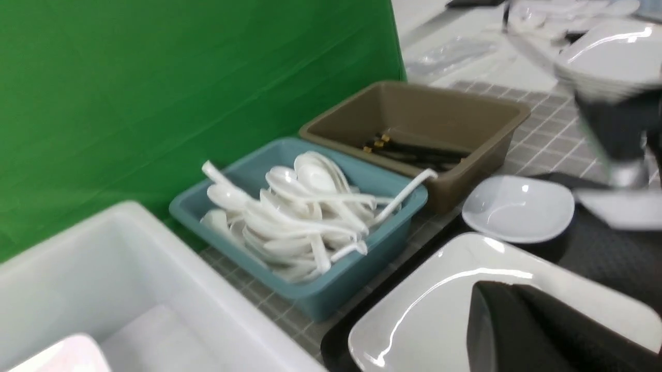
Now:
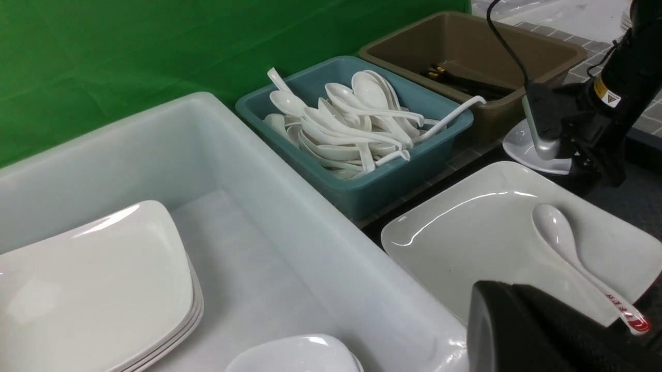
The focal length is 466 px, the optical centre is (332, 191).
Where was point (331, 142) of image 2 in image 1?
[279, 236]
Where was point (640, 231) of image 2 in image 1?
[626, 298]
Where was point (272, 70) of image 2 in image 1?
[207, 164]
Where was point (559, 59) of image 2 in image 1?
[502, 117]
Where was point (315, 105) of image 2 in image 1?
[258, 198]
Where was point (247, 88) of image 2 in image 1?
[180, 186]
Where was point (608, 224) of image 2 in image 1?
[591, 294]
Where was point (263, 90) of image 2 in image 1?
[199, 186]
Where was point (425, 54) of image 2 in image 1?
[368, 124]
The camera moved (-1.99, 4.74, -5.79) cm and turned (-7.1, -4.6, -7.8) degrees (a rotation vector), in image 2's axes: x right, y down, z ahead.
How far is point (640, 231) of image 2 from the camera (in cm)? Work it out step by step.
Same point in image 1: (626, 298)
Lens distortion: small
Corrected for the turn = (626, 298) rotated by (7.1, 4.6, 7.8) degrees = (658, 285)
Disparity in y = 285 - 231 = 54 px
Pixels from centre = 285 - 191 = 94 px
Depth = (focal length × move down - pixels from centre × move ahead) / disparity = (466 × 4.74 - 94 × (-5.79)) / 54 = (2208.84 - (-544.26)) / 54 = 2753.1 / 54 = 51.0 cm
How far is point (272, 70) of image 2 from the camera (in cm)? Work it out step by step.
Same point in image 1: (207, 164)
Lens distortion: small
Corrected for the turn = (207, 164) rotated by (7.1, 4.6, 7.8) degrees = (253, 92)
Disparity in y = 92 - 70 = 22 px
Pixels from centre = 92 - 191 = -99 px
Depth = (focal length × move down - pixels from centre × move ahead) / disparity = (466 × 4.74 - (-99) × (-5.79)) / 22 = (2208.84 - 573.21) / 22 = 1635.63 / 22 = 74.3 cm
